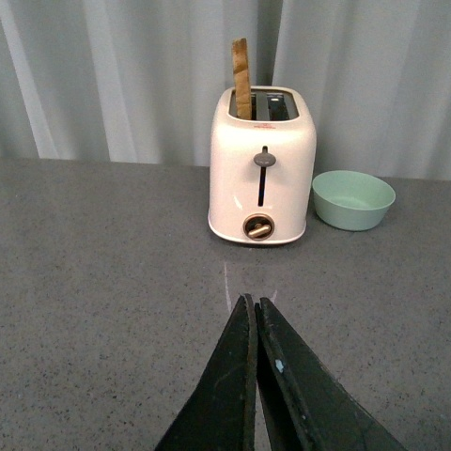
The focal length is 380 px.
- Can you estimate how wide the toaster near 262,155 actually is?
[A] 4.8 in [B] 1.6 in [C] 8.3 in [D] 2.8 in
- A
